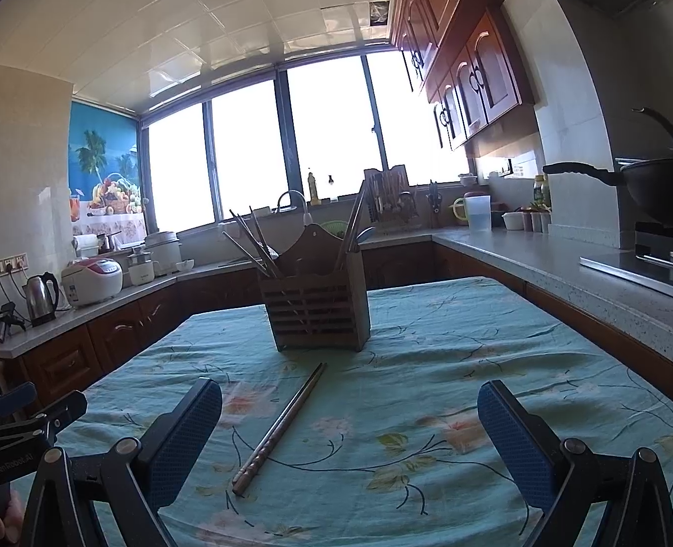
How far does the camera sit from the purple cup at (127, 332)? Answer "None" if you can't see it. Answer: None
Compute the depth of the spot at pixel (463, 161) in camera coordinates. Answer: Relative to the camera, the spot at pixel (463, 161) sits at a depth of 80.2 inches.
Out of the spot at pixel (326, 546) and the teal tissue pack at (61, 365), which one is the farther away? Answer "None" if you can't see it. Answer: None
How far away from the viewer does the spot at pixel (264, 205) sit? Answer: The spot at pixel (264, 205) has a depth from the camera of 87.0 inches.
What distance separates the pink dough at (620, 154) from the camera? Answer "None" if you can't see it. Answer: None
